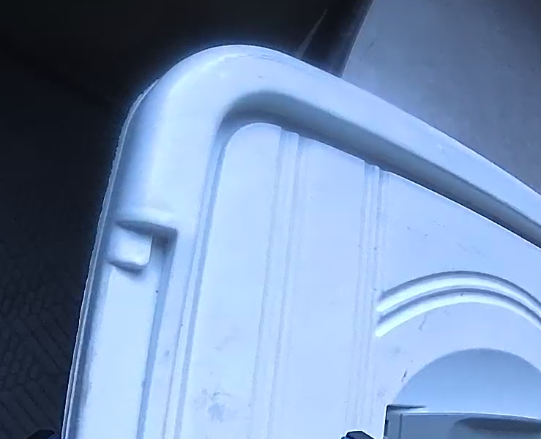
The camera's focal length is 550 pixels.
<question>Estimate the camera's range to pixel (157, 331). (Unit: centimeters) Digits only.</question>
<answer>10.9</answer>
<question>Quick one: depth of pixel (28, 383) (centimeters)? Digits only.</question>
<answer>45.2</answer>
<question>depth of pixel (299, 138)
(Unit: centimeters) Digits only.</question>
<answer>14.5</answer>
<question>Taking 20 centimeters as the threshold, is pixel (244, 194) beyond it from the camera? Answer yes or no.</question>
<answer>no</answer>
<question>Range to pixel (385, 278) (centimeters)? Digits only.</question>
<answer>15.0</answer>
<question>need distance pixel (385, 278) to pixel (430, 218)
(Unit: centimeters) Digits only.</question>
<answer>2.8</answer>
